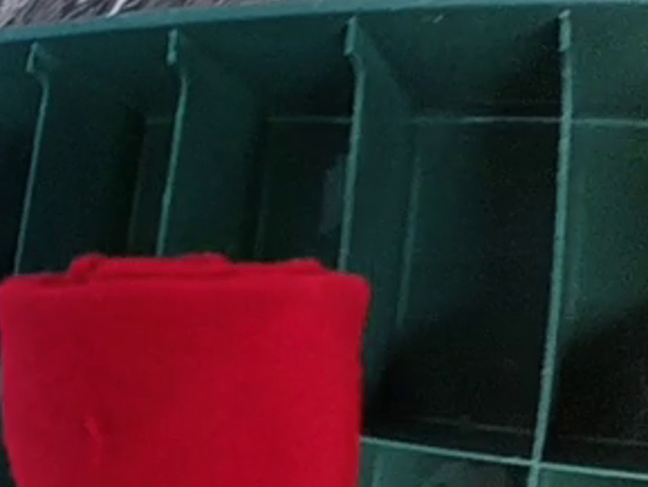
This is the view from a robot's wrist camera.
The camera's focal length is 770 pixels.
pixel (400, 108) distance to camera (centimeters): 26
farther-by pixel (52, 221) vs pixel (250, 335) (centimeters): 20
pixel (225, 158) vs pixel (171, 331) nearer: pixel (171, 331)
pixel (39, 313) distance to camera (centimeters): 7
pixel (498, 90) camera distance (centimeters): 25
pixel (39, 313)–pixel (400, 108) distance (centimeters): 20
